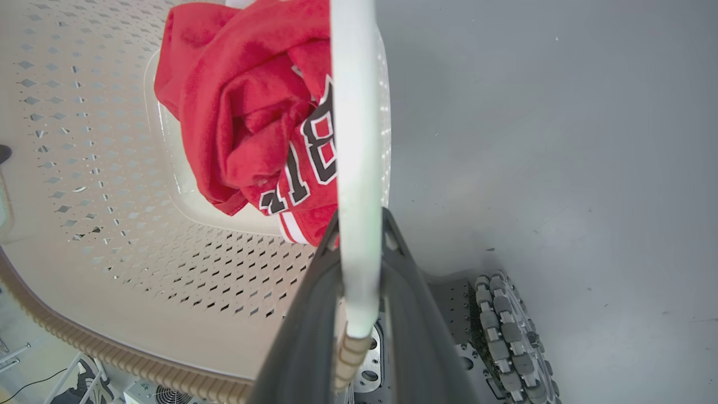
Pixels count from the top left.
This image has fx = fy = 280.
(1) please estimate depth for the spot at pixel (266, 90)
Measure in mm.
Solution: It's about 168 millimeters away.
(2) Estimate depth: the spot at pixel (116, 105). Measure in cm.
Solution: That's 26.2 centimeters.
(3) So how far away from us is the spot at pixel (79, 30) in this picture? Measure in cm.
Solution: Looks like 22.0 centimeters.
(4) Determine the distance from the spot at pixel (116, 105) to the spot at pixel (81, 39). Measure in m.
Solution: ~0.059 meters
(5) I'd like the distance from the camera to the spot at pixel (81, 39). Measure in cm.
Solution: The depth is 22.5 centimeters.
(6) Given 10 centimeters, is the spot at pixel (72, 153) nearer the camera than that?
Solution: No.
